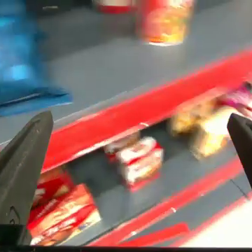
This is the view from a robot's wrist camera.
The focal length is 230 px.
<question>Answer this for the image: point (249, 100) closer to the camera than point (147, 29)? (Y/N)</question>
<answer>N.</answer>
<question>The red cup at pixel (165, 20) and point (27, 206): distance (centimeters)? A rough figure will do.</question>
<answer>About 31 cm apart.</answer>
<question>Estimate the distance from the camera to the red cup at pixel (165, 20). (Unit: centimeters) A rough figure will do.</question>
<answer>It's about 32 cm away.</answer>
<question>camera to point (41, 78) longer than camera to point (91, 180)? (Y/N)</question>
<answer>N.</answer>
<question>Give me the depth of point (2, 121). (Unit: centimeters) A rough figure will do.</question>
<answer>About 26 cm from the camera.</answer>
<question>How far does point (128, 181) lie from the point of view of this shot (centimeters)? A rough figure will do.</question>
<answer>59 cm, roughly.</answer>
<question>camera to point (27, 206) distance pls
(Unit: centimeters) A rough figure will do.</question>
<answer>The depth is 9 cm.</answer>
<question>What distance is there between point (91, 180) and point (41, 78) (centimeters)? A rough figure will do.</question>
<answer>About 45 cm, straight-line.</answer>
